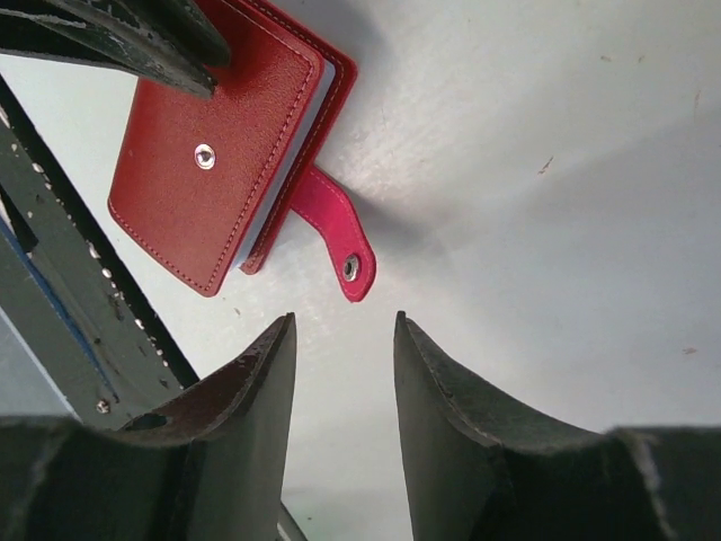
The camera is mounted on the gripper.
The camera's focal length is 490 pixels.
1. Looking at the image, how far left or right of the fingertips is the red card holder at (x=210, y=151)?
left 1.9 inches
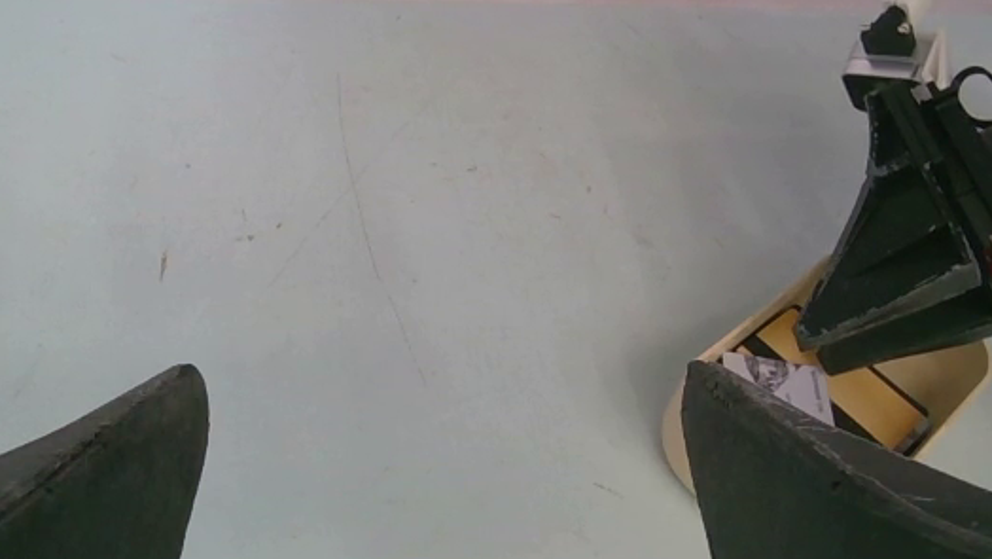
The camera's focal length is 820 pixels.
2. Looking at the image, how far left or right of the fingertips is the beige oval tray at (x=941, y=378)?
right 10.4 inches
